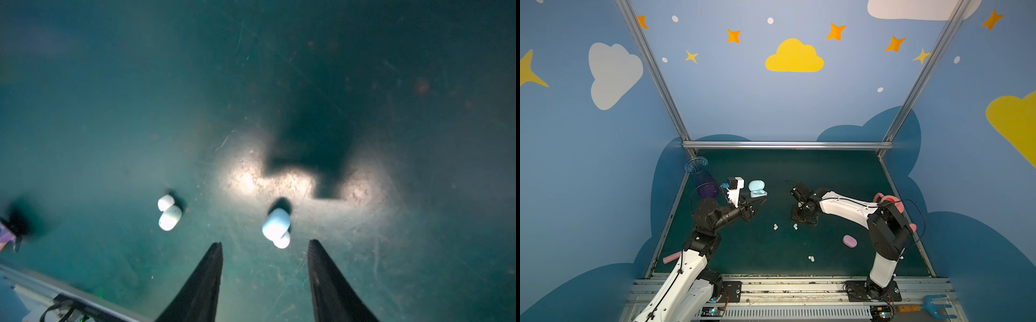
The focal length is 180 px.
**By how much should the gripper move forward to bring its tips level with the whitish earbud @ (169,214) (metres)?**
0.047

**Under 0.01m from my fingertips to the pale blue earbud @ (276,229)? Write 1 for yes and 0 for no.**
0

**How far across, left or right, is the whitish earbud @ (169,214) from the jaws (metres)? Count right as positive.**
-0.078

